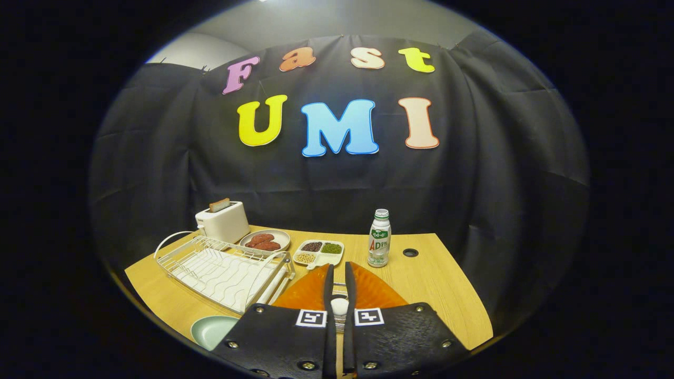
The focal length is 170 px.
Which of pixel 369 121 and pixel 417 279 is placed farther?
pixel 369 121

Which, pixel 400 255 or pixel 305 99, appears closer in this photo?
pixel 400 255

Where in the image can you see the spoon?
(339,306)

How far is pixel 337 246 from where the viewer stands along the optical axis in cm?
59.8

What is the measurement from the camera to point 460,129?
0.623 metres

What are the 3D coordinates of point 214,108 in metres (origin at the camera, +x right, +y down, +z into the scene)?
(-0.835, -0.659, 0.746)

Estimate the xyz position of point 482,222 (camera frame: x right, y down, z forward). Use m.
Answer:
(0.670, 0.145, 0.610)

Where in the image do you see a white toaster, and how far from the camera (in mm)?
(223, 220), 541 mm

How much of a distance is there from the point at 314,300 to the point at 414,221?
0.815 metres

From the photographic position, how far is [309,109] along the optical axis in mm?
732

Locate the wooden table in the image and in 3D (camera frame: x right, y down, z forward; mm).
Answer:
(437, 285), at (259, 276, 356)

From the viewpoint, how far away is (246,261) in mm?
449

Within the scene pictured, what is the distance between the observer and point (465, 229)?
722mm

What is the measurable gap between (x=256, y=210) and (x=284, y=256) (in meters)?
0.569

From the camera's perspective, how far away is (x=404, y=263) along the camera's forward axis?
0.484 metres

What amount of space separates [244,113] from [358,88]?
25.29 inches

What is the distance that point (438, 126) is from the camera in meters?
0.667

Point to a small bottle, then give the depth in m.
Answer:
(379, 238), 0.450 m

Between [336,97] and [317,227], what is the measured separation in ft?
2.461

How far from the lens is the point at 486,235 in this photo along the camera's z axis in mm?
577

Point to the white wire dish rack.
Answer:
(227, 270)

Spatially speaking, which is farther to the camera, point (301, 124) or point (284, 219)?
point (284, 219)

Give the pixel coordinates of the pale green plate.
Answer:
(212, 330)
